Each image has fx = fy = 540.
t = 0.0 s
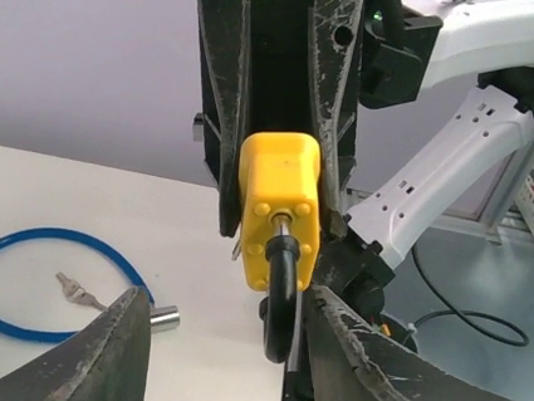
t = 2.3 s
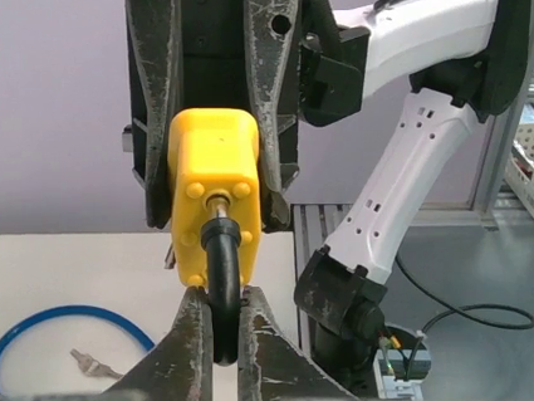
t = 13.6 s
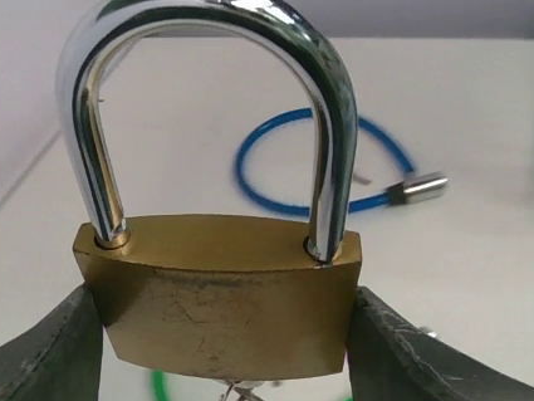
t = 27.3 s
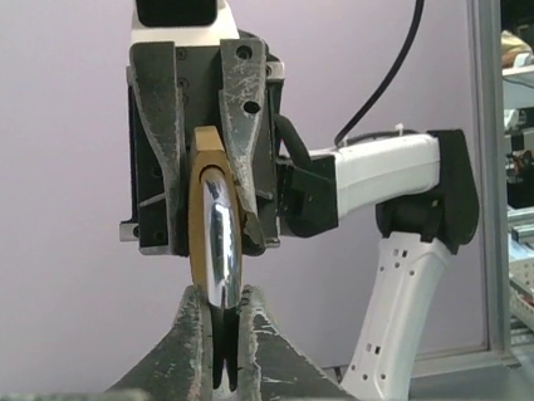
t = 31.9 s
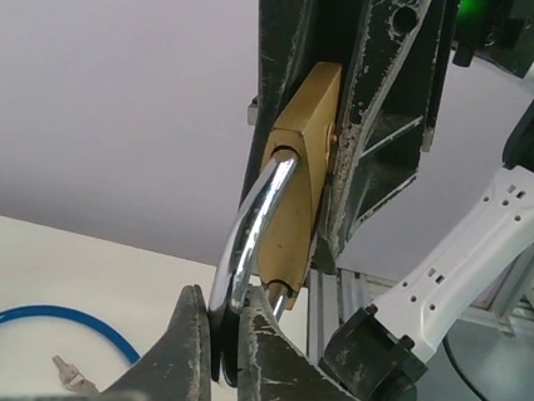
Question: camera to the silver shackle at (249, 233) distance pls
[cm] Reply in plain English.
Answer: The distance between the lens and the silver shackle at (249, 233) is 12.8 centimetres.

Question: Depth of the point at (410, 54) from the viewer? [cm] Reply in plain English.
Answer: From where the picture was taken, the point at (410, 54) is about 19.4 centimetres away.

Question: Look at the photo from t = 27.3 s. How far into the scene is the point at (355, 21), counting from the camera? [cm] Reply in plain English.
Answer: Along the camera's viewing axis, the point at (355, 21) is 75.1 centimetres out.

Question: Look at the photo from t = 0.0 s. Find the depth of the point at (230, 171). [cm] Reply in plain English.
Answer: By my estimate, the point at (230, 171) is 20.5 centimetres from the camera.

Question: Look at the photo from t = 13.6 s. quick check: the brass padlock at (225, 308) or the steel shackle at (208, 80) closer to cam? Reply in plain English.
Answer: Of the brass padlock at (225, 308) and the steel shackle at (208, 80), the one in front from the camera's view is the brass padlock.

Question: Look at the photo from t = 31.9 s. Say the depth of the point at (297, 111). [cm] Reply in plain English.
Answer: By my estimate, the point at (297, 111) is 15.5 centimetres from the camera.

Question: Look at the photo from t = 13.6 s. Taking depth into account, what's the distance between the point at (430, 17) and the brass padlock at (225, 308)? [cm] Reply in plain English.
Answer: Taking depth into account, the point at (430, 17) and the brass padlock at (225, 308) are 79.9 centimetres apart.

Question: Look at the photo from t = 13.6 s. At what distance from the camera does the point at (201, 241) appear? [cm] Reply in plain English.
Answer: The point at (201, 241) sits 12.3 centimetres from the camera.

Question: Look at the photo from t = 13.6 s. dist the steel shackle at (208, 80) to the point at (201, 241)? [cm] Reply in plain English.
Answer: A straight line from the steel shackle at (208, 80) to the point at (201, 241) would be 75.3 centimetres long.

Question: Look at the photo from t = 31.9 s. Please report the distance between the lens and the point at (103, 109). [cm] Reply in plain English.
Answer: The camera sees the point at (103, 109) at a depth of 76.4 centimetres.

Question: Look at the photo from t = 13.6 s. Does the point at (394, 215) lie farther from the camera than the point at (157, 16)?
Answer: Yes.

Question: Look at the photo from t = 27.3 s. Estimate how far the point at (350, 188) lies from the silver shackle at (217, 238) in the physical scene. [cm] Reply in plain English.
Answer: Straight-line distance, the silver shackle at (217, 238) to the point at (350, 188): 30.4 centimetres.

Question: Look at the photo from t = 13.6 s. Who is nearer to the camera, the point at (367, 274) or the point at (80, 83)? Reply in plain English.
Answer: When the point at (367, 274) and the point at (80, 83) are compared by distance to the camera, the closer is the point at (80, 83).

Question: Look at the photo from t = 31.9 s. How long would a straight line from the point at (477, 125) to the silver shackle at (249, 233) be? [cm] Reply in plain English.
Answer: The real-world distance between the point at (477, 125) and the silver shackle at (249, 233) is approximately 68.5 centimetres.

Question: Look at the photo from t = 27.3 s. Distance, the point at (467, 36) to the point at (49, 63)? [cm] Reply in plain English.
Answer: The distance from the point at (467, 36) to the point at (49, 63) is 57.4 centimetres.

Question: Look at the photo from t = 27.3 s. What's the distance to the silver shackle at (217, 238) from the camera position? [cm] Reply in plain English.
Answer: The silver shackle at (217, 238) sits 14.2 centimetres from the camera.

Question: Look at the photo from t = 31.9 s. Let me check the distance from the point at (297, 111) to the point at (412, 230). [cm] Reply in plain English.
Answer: The vector from the point at (297, 111) to the point at (412, 230) has a length of 69.9 centimetres.

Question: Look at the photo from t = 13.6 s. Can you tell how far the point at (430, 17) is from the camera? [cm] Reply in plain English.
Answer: The camera's distance to the point at (430, 17) comes out to 82.5 centimetres.

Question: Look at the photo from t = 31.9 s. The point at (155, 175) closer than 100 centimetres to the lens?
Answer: Yes.

